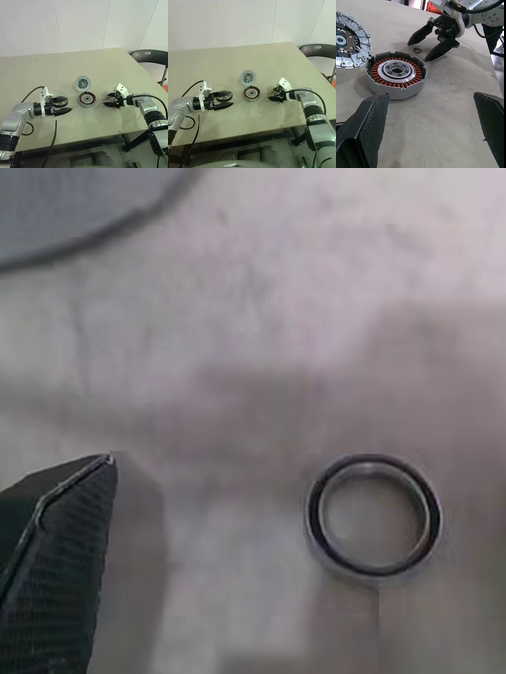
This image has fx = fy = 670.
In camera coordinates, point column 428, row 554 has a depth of 4 inches.
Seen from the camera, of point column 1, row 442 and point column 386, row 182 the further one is point column 386, row 182.
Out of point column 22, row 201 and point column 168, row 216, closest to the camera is point column 22, row 201.
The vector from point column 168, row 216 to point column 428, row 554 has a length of 3 inches.
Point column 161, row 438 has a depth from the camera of 4 inches.
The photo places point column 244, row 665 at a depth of 4 inches.
